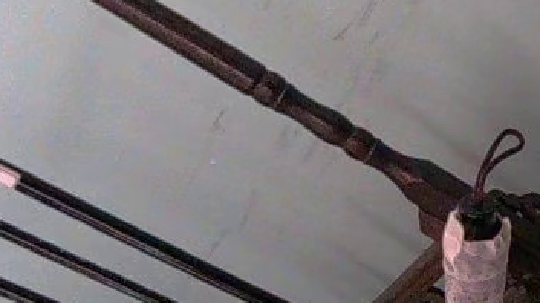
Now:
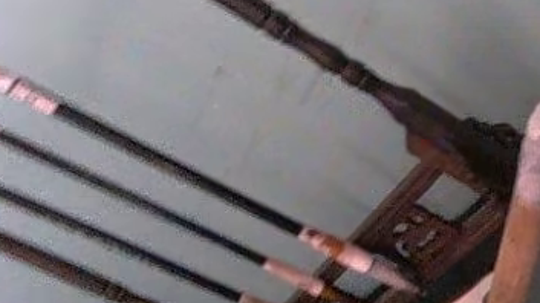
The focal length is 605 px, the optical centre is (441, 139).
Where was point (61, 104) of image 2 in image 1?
[25, 176]
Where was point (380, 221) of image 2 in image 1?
out of view
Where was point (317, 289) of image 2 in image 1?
out of view
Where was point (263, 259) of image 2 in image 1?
out of view
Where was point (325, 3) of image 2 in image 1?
[331, 53]
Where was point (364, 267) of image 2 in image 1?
out of view
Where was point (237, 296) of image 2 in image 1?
out of view
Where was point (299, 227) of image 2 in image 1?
out of view
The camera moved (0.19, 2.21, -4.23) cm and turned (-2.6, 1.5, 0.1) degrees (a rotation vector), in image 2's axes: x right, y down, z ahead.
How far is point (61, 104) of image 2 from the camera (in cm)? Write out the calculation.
In image 1: (25, 176)
Lens distortion: too large to triangulate
Estimated depth ~ 29.0 cm
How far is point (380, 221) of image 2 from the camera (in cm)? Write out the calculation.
In image 1: out of view, so can't triangulate
Estimated depth ~ 33.7 cm
